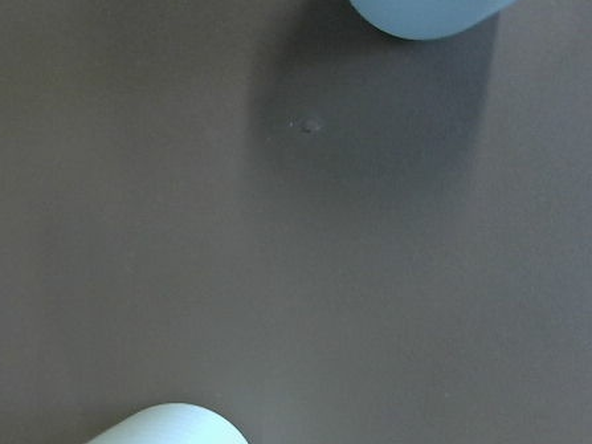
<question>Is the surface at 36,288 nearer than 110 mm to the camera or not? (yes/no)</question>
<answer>No.</answer>
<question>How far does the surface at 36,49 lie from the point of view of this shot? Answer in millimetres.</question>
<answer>212</answer>
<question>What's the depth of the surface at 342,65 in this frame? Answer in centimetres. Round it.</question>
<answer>21</answer>
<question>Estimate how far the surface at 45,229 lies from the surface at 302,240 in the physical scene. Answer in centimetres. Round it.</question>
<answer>9</answer>
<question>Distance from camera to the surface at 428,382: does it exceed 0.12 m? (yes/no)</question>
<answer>Yes.</answer>
